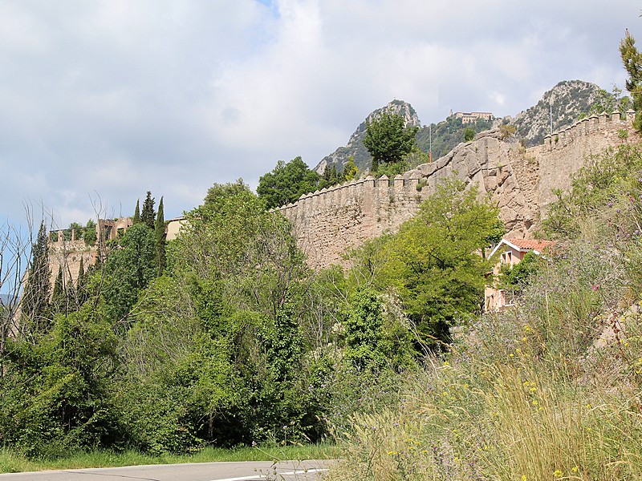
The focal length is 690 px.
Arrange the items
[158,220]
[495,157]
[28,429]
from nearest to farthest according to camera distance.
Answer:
1. [28,429]
2. [495,157]
3. [158,220]

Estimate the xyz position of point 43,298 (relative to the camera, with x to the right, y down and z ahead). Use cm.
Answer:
(-682, 143, 1703)

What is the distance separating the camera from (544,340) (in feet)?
25.3

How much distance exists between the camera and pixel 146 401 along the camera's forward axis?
13922mm

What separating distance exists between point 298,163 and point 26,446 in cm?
4672

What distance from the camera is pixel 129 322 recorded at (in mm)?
35750

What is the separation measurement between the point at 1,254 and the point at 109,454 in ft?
14.1

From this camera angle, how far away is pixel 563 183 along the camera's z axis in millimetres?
29859

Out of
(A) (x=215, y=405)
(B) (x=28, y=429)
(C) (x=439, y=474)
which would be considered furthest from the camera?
(A) (x=215, y=405)

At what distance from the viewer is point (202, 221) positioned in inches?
1404

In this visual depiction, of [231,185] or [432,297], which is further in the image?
[231,185]

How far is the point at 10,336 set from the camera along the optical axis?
1280 cm

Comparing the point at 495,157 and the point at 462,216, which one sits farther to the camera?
the point at 495,157

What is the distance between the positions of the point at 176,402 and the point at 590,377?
10526 millimetres

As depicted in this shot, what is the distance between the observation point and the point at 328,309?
80.8 ft

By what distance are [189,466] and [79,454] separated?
5.99 feet

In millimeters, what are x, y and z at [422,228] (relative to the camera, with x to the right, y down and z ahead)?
(3804, -436, 25938)

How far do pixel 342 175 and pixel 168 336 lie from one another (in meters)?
34.5

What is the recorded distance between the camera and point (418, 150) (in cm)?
4903

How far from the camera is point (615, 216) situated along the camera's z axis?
1096 cm

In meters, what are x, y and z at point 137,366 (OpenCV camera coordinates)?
(-5.57, 3.84, 21.02)

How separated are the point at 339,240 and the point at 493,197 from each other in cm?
836

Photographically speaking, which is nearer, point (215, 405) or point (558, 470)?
point (558, 470)
